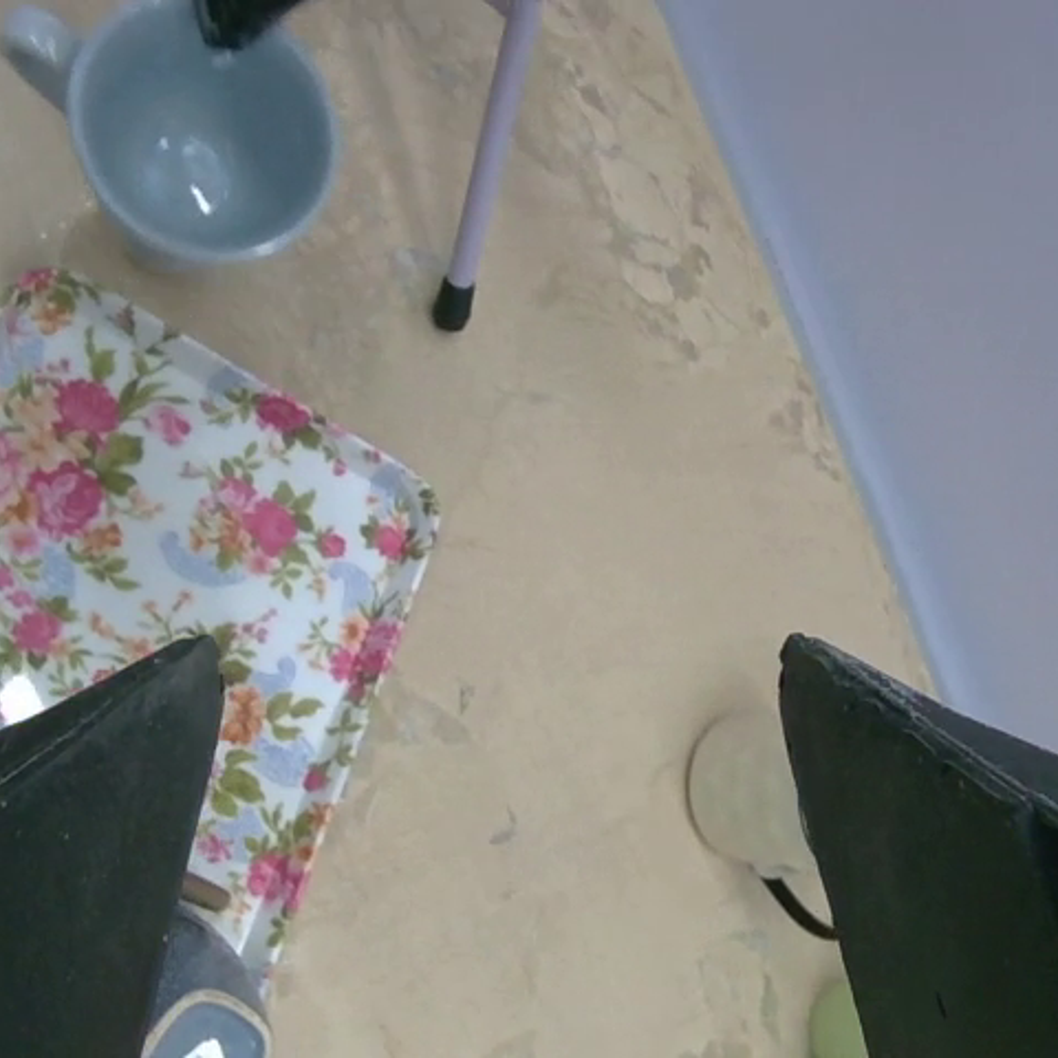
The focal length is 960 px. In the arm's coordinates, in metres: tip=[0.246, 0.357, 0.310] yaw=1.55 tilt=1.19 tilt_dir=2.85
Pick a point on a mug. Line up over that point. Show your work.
Mug: at (199, 122)
Going straight down, the gripper lands at: (102, 785)
Gap right in the picture ~ -0.018 m (measured parallel to the ground, though from here the point appears right of the landing spot)
Gap up in the picture ~ 0.224 m
Picture right, in the arm's axes = (cos(yaw), sin(yaw)) = (cos(1.55), sin(1.55)) = (0.021, 1.000)
Picture up, in the arm's axes = (-sin(yaw), cos(yaw)) = (-1.000, 0.021)
Move = gap right * picture right + gap up * picture up = -0.018 * (0.021, 1.000) + 0.224 * (-1.000, 0.021) = (-0.224, -0.013) m
Goal = tip + move = (0.246, 0.357) + (-0.224, -0.013) = (0.022, 0.344) m
Length of the move = sqrt((-0.224)**2 + (-0.013)**2) = 0.224 m
Lined up already (within 0.02 m)? 0.224 >= 0.02, so no
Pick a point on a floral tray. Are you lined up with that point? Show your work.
Floral tray: at (122, 505)
Going straight down, the gripper lands at: (102, 785)
Gap right in the picture ~ -0.007 m (measured parallel to the ground, though from here the point appears right of the landing spot)
Gap up in the picture ~ 0.113 m
Picture right, in the arm's axes = (cos(yaw), sin(yaw)) = (cos(1.55), sin(1.55)) = (0.021, 1.000)
Picture up, in the arm's axes = (-sin(yaw), cos(yaw)) = (-1.000, 0.021)
Move = gap right * picture right + gap up * picture up = -0.007 * (0.021, 1.000) + 0.113 * (-1.000, 0.021) = (-0.113, -0.005) m
Goal = tip + move = (0.246, 0.357) + (-0.113, -0.005) = (0.133, 0.352) m
Length of the move = sqrt((-0.113)**2 + (-0.005)**2) = 0.113 m
Lined up (within 0.02 m)? 0.113 >= 0.02, so no
